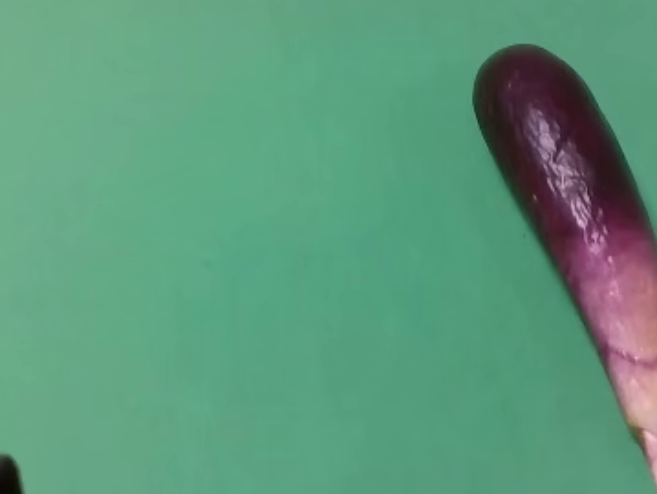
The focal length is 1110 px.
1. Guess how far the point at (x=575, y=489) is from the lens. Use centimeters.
Around 31.1 cm
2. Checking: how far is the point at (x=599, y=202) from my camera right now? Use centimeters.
Around 31.9 cm
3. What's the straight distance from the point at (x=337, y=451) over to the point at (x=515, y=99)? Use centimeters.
Around 11.7 cm
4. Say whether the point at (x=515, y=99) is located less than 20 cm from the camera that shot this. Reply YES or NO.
NO
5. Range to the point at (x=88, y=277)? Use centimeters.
Around 36.1 cm
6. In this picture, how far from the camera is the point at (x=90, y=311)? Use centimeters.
Around 35.3 cm
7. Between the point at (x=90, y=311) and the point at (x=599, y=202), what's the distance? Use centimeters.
Around 16.0 cm
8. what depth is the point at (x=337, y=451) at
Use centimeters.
Around 32.2 cm
